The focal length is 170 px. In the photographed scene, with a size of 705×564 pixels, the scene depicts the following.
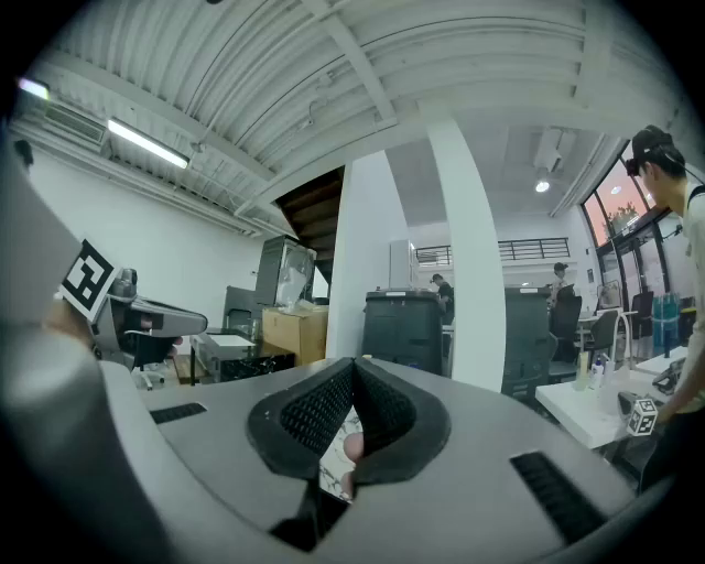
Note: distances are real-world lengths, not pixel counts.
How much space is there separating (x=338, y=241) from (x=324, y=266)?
1829mm

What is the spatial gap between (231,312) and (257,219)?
70.19 inches

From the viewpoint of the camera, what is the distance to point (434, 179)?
154.35 inches

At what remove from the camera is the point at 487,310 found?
57.3cm

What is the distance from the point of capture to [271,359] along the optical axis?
907mm

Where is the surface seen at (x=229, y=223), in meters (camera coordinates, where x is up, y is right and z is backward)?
(0.956, -2.296, -2.596)

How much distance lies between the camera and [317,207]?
2.330m

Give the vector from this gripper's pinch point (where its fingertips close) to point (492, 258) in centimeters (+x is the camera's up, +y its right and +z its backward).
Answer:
(12.4, 60.7, -49.2)

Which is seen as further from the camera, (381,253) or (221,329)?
(381,253)

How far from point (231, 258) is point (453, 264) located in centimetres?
369.1

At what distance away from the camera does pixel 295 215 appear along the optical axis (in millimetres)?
2570

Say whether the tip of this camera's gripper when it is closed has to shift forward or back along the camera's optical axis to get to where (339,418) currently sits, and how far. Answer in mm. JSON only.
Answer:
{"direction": "back", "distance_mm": 20}

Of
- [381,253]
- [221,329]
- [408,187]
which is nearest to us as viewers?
[221,329]

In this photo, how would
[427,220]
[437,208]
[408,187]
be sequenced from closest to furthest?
1. [408,187]
2. [437,208]
3. [427,220]

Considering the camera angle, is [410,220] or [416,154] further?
[410,220]

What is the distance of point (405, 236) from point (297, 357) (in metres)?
3.169

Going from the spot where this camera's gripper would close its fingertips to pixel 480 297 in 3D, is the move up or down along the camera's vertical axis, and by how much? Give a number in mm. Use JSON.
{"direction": "down", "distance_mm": 44}

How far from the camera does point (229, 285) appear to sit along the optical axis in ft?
8.910

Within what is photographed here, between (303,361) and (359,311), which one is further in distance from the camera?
(359,311)

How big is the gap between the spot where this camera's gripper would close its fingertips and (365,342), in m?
1.126

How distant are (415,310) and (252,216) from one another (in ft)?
10.372

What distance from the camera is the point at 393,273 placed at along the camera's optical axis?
89.46 inches

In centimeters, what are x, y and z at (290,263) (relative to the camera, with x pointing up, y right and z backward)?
(13.2, -76.2, -191.8)

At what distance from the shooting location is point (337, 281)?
1.277 meters

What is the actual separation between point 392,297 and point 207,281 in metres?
3.262

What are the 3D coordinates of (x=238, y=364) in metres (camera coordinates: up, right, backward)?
(-0.479, -0.619, -0.727)

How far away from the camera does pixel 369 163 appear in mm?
1924
